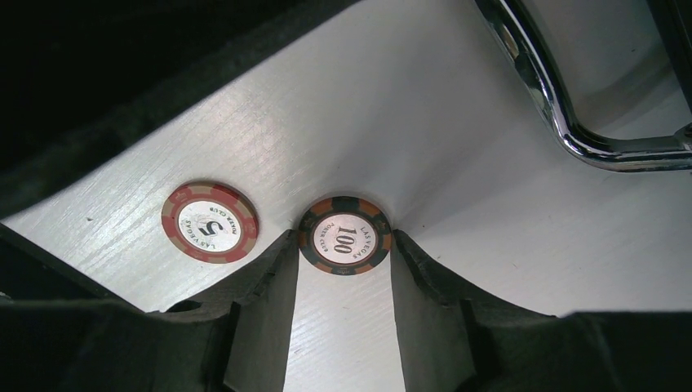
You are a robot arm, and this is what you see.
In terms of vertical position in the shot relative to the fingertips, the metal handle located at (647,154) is further up.
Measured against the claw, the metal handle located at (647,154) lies right.
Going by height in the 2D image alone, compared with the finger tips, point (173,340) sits lower.
